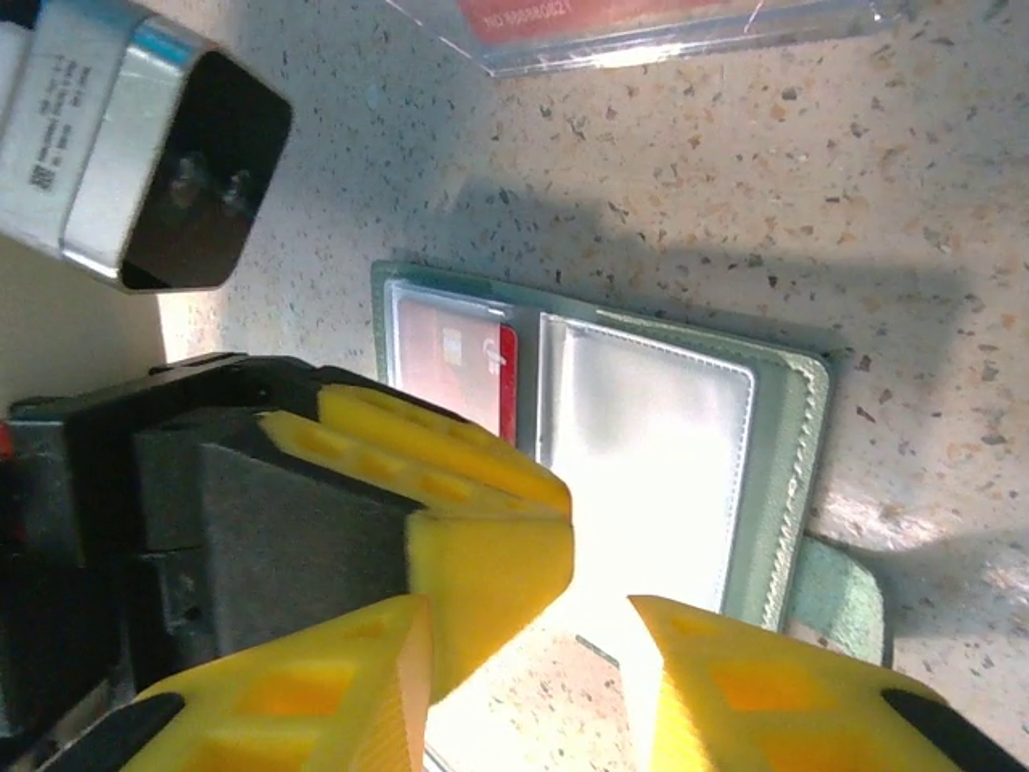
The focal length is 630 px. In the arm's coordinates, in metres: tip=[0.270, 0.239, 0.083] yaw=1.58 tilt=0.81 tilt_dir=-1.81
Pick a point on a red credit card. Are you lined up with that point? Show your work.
Red credit card: pixel (455, 357)
Spot straight below the gripper: (744, 487)
Error right in the image ~ -0.092 m
Error up in the image ~ 0.017 m
Image right, in the arm's axes = (cos(yaw), sin(yaw)) = (cos(1.58), sin(1.58)) = (-0.009, 1.000)
Image up, in the arm's axes = (-sin(yaw), cos(yaw)) = (-1.000, -0.009)
Move = error right * image right + error up * image up = -0.092 * (-0.009, 1.000) + 0.017 * (-1.000, -0.009) = (-0.016, -0.092) m
Target = tip + move = (0.270, 0.239) + (-0.016, -0.092) = (0.254, 0.147) m
Length of the move = sqrt((-0.016)**2 + (-0.092)**2) = 0.093 m
Lined up (within 0.02 m)? 0.093 >= 0.02, so no
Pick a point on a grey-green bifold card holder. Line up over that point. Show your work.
Grey-green bifold card holder: pixel (680, 433)
Spot straight below the gripper: (744, 487)
Error right in the image ~ -0.017 m
Error up in the image ~ 0.009 m
Image right, in the arm's axes = (cos(yaw), sin(yaw)) = (cos(1.58), sin(1.58)) = (-0.009, 1.000)
Image up, in the arm's axes = (-sin(yaw), cos(yaw)) = (-1.000, -0.009)
Move = error right * image right + error up * image up = -0.017 * (-0.009, 1.000) + 0.009 * (-1.000, -0.009) = (-0.009, -0.017) m
Target = tip + move = (0.270, 0.239) + (-0.009, -0.017) = (0.261, 0.222) m
Length of the move = sqrt((-0.009)**2 + (-0.017)**2) = 0.019 m
Lined up before the move (within 0.02 m)? 0.019 < 0.02, so yes
